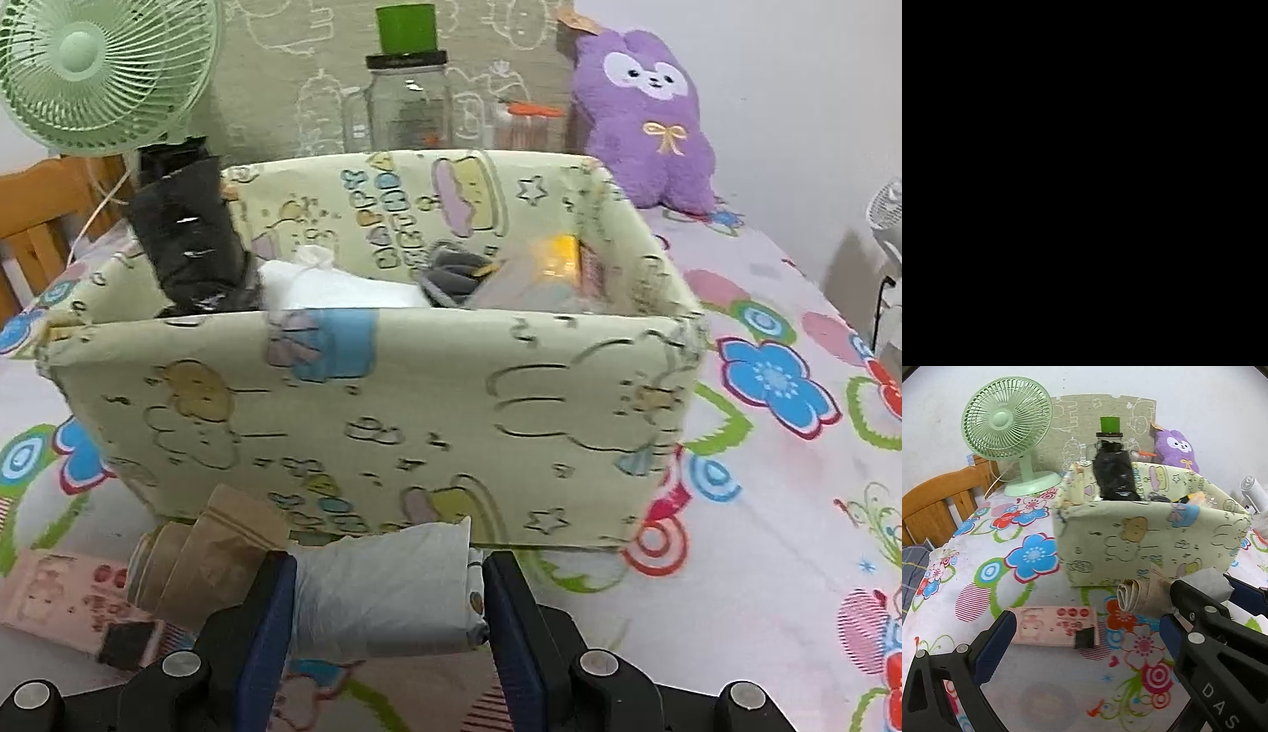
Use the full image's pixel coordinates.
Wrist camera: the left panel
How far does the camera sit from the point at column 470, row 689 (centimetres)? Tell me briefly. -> Looks like 13.5 cm.
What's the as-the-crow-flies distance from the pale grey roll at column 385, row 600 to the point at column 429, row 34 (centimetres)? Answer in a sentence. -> They're about 44.2 cm apart.
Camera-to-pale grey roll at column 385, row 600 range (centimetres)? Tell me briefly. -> Looks like 10.1 cm.
